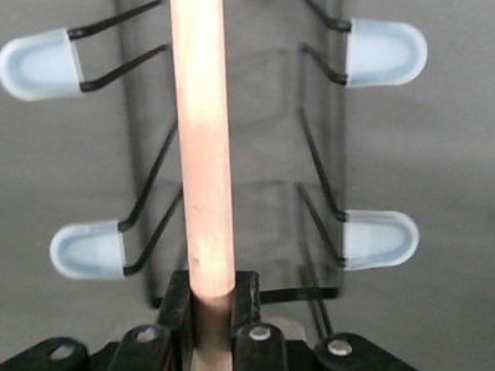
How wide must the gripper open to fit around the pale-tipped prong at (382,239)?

~2.6 cm

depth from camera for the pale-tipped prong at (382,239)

~16.4 cm

